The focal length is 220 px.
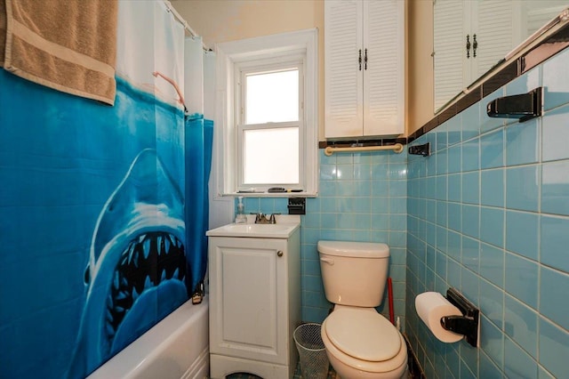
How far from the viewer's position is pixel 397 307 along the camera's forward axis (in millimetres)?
1502

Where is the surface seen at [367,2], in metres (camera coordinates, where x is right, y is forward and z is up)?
(0.53, 1.40, 1.20)

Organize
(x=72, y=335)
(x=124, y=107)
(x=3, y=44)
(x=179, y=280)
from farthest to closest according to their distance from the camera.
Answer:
(x=179, y=280) > (x=124, y=107) > (x=72, y=335) > (x=3, y=44)

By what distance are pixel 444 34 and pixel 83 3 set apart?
58.6 inches

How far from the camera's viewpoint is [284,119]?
1788mm

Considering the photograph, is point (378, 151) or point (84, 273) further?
point (378, 151)

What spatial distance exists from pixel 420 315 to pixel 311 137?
1.20 meters

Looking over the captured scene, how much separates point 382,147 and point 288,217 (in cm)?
81

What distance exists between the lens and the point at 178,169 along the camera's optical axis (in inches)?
52.9

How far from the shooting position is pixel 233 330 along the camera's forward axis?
126cm

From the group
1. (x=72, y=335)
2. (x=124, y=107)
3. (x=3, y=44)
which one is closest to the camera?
(x=3, y=44)

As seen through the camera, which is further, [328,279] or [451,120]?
[328,279]

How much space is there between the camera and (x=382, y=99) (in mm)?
1402

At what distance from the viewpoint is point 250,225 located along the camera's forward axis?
63.2 inches

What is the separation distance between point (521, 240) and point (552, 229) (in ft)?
0.30

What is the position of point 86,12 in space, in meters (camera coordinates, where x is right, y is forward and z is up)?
(-0.77, 0.85, 0.69)

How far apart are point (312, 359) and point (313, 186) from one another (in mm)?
1051

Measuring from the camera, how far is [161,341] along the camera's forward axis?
104cm

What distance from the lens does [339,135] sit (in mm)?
1477

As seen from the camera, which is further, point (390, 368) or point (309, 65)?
point (309, 65)

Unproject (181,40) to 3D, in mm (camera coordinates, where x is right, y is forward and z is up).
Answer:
(-652, 1390, 946)

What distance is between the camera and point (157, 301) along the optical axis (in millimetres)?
1194

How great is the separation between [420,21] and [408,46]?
0.21 metres
